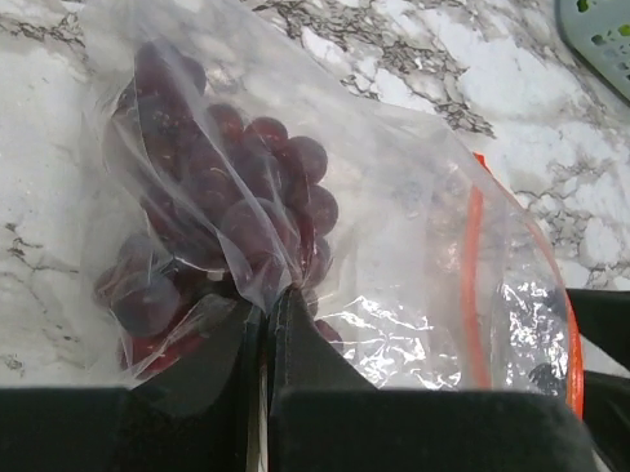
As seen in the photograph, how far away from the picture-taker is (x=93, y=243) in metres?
0.21

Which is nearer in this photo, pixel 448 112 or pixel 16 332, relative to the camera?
pixel 16 332

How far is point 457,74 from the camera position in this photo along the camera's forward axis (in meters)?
0.38

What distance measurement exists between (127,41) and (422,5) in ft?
0.75

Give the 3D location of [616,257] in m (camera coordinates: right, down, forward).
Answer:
(0.289, 0.020, 0.492)

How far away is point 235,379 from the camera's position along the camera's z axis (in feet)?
0.27

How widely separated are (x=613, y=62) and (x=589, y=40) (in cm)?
4.0

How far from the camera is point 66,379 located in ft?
0.65

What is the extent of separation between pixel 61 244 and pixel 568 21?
0.48m

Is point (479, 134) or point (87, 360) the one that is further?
point (479, 134)

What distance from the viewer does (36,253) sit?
0.644 feet

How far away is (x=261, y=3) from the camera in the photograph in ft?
0.92

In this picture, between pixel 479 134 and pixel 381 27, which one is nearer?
pixel 381 27

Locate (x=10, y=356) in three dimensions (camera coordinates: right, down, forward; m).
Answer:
(-0.115, 0.046, 0.186)

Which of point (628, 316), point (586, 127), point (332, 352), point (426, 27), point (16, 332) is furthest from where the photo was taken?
point (586, 127)

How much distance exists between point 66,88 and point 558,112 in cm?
41.3

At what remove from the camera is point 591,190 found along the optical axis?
1.575ft

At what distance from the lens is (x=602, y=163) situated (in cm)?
50.0

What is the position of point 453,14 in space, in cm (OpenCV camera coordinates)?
(10.5, -16.8, 38.6)

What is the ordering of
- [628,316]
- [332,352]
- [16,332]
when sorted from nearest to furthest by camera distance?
[332,352], [16,332], [628,316]

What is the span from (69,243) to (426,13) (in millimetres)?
294

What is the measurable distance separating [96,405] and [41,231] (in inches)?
7.58

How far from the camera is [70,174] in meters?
0.21
